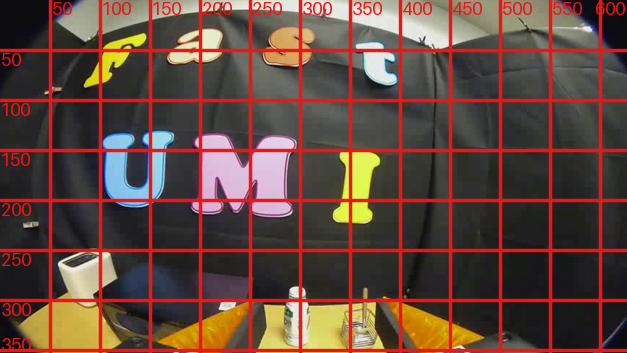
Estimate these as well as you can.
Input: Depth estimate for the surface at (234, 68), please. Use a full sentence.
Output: The distance between the lens and the surface at (234, 68) is 80.9 centimeters.
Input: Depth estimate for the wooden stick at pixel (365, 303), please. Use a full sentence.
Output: The range from the camera to the wooden stick at pixel (365, 303) is 49.8 centimeters.
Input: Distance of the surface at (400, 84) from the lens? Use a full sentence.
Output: The distance from the camera to the surface at (400, 84) comes out to 89.6 centimeters.
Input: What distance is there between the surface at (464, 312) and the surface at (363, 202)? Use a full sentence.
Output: Measured point to point, the surface at (464, 312) and the surface at (363, 202) are 62.7 centimeters apart.
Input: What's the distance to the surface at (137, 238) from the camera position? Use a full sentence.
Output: Along the camera's viewing axis, the surface at (137, 238) is 72.0 centimeters out.
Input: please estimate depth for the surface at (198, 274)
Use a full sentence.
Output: The range from the camera to the surface at (198, 274) is 47.0 centimeters.
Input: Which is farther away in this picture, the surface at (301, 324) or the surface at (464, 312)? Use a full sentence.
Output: Ranking the surface at (301, 324) and the surface at (464, 312) by depth, the farther comes out as the surface at (464, 312).
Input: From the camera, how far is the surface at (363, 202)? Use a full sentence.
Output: The surface at (363, 202) sits 85.4 centimeters from the camera.
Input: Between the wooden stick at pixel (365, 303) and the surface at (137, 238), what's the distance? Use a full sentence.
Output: The 3D distance between the wooden stick at pixel (365, 303) and the surface at (137, 238) comes to 86.2 centimeters.
